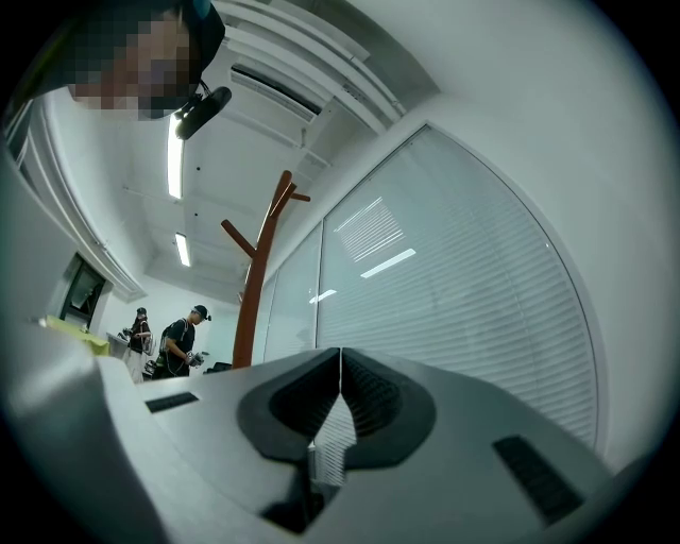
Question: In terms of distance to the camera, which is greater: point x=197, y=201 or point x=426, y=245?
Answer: point x=197, y=201

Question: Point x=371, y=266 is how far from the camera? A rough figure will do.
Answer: approx. 69 centimetres

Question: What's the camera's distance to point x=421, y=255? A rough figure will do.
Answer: approx. 52 centimetres

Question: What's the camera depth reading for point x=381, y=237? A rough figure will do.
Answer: approx. 69 centimetres

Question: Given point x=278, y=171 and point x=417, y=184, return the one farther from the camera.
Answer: point x=278, y=171

